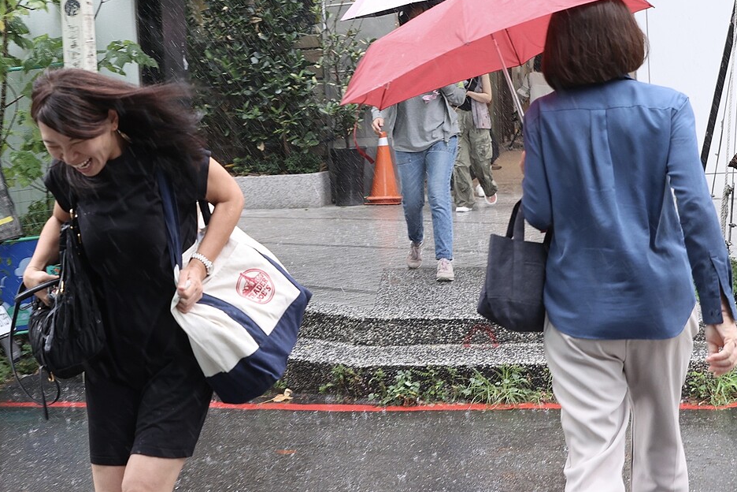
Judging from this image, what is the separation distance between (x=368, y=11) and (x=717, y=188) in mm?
6707

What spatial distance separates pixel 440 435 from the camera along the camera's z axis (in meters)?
4.88

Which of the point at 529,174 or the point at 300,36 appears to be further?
the point at 300,36

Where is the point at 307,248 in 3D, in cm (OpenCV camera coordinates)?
(-56, 3, 902)

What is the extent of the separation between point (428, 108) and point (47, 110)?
468 cm

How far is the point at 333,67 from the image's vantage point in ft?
39.3

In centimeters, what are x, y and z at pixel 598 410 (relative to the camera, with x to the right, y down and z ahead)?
(64, 46, 274)

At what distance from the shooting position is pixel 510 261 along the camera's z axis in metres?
2.85

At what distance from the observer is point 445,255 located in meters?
7.13

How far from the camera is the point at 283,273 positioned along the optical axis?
2995 mm

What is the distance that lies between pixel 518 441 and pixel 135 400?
2419 mm

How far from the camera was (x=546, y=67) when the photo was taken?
2795mm

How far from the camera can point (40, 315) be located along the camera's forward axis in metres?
2.86

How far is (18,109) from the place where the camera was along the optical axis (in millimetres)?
7136

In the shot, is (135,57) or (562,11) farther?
(135,57)

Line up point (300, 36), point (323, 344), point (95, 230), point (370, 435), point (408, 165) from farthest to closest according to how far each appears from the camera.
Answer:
1. point (300, 36)
2. point (408, 165)
3. point (323, 344)
4. point (370, 435)
5. point (95, 230)

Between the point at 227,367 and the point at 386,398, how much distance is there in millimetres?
2784

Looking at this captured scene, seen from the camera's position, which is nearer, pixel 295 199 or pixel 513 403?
pixel 513 403

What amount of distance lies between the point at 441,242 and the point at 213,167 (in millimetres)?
4339

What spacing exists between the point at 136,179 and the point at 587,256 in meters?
1.28

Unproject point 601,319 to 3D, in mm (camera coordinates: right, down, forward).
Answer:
(637, 201, 2703)

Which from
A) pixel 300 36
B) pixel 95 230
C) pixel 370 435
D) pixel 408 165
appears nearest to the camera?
pixel 95 230

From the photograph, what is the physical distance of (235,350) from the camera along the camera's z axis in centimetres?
273
